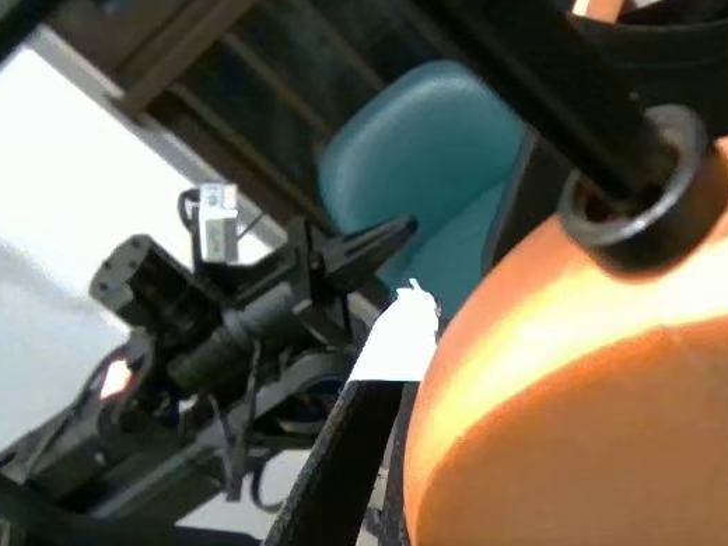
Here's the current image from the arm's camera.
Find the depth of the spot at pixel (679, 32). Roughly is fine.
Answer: 0.4m.
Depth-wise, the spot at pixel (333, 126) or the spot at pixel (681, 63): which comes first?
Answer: The spot at pixel (681, 63).
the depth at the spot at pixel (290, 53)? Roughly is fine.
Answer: 1.7m.
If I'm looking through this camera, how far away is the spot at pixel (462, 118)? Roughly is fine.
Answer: 1.6m.
